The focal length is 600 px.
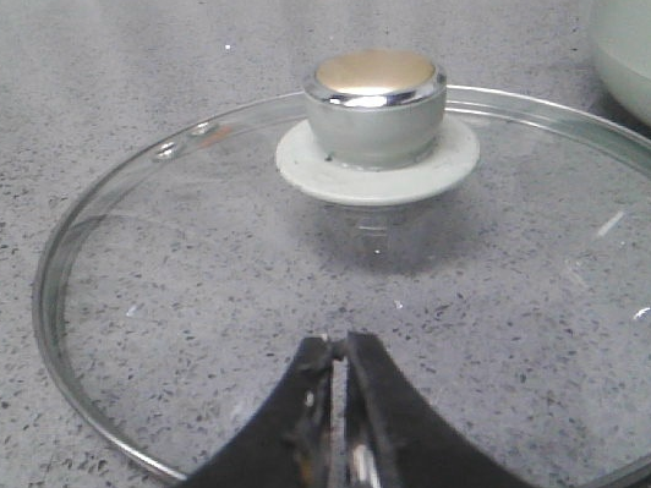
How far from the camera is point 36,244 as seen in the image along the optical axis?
0.241m

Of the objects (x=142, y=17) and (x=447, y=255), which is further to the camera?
(x=142, y=17)

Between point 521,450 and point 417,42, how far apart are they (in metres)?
0.325

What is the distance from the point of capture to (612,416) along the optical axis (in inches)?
6.13

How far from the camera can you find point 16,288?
0.218m

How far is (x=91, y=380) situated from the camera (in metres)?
0.179

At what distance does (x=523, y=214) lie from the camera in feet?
0.765

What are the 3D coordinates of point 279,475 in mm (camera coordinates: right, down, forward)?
(-5, 25, 67)

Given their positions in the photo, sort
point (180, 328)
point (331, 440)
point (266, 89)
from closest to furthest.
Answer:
point (331, 440) → point (180, 328) → point (266, 89)

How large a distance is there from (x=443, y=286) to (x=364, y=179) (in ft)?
0.154

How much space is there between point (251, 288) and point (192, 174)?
9.2cm

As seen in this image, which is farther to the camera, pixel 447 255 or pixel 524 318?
pixel 447 255

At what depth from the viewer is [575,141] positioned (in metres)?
0.279

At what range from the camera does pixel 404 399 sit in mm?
87

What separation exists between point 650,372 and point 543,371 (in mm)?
28

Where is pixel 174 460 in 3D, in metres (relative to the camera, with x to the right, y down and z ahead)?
(-0.038, 0.055, 0.155)

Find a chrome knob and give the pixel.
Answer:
(373, 107)

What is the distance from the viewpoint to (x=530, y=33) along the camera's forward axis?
1.352 feet
